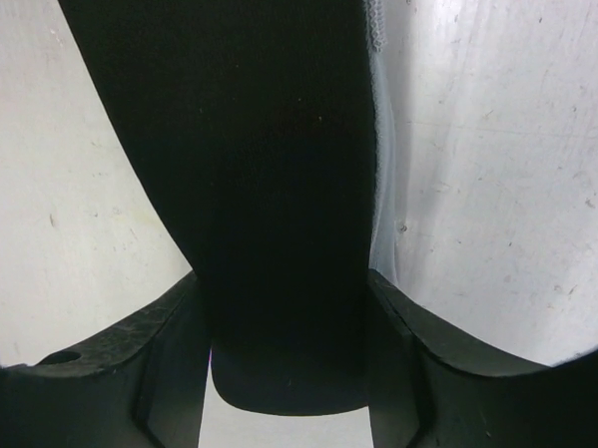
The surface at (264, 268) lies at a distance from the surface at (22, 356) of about 19.1 cm.
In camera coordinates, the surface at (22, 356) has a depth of 24.1 cm.
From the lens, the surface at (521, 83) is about 13.6 cm away.
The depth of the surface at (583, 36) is 12.7 cm.
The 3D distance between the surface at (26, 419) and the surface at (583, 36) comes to 16.0 cm.
